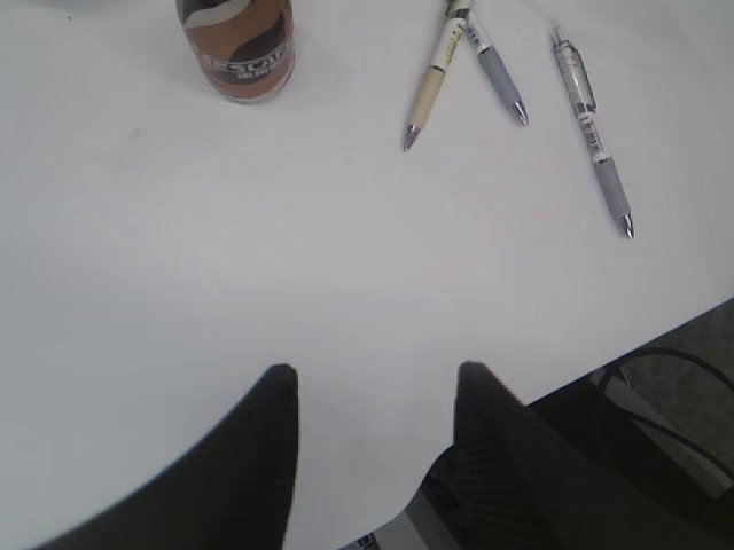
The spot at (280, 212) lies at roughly 36 centimetres from the camera.
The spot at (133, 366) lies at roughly 34 centimetres from the camera.
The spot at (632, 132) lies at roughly 39 centimetres from the camera.
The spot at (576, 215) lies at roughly 38 centimetres from the camera.
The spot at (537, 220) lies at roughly 38 centimetres from the camera.
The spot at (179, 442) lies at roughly 34 centimetres from the camera.
